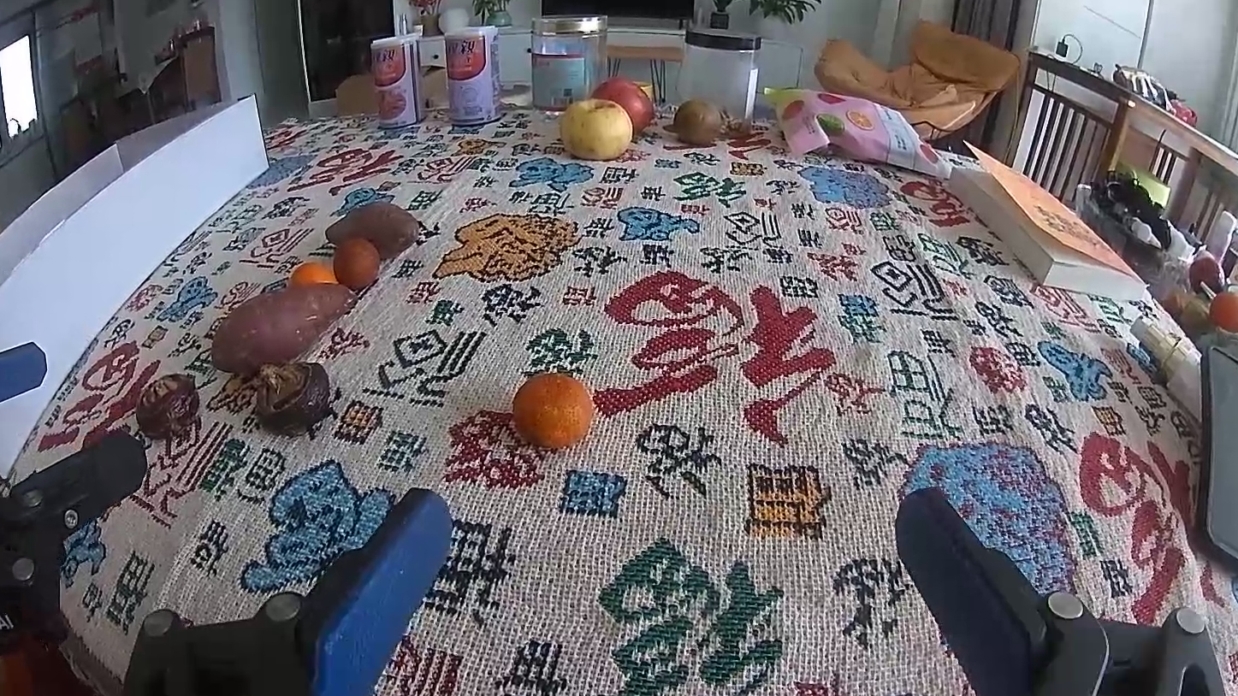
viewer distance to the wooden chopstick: Not in the image.
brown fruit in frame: Yes.
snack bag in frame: Yes.
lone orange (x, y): <553, 409>
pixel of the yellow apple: <596, 129>
